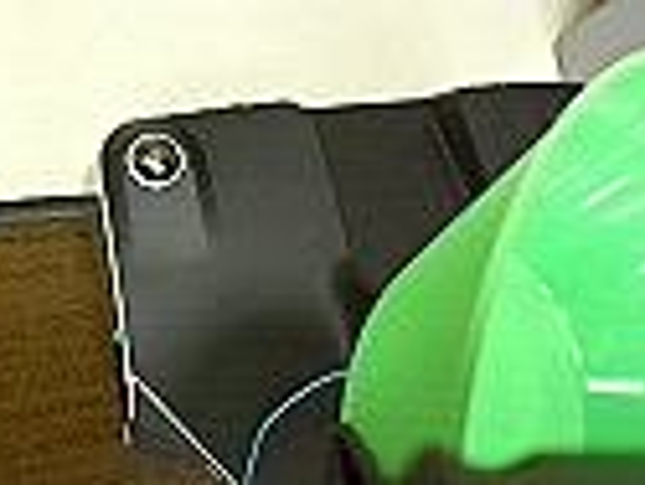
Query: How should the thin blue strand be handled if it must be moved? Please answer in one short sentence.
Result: It should be lifted gently, without pulling it taut.
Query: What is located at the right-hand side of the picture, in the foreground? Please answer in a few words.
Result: A glossy, bright green object
Query: Depth to the point seen at x=570, y=286, please. (in cm) Digits only.
Result: 19.7
Query: From where the camera sits, does the spot at pixel x=394, y=399 lie nearer than the spot at pixel x=539, y=343?
Result: yes
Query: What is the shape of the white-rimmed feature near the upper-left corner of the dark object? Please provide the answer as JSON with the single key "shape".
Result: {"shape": "circle"}
